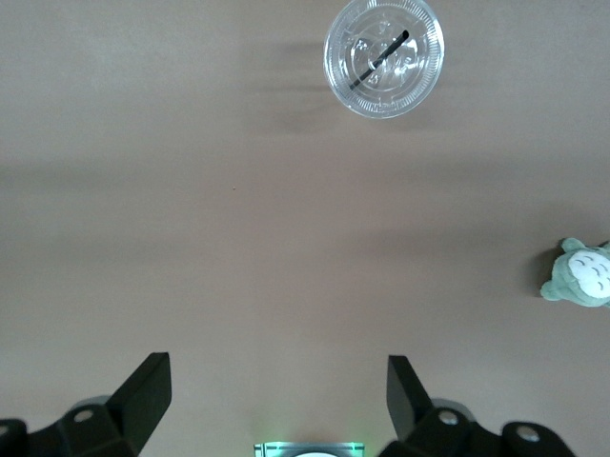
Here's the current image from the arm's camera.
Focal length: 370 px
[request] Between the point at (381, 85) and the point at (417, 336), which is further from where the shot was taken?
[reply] point at (417, 336)
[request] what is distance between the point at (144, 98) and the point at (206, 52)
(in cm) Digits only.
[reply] 9.5
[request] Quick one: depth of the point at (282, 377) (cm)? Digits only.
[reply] 59.7
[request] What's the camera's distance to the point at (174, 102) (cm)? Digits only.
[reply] 45.0
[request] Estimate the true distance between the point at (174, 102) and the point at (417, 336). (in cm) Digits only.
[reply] 47.7
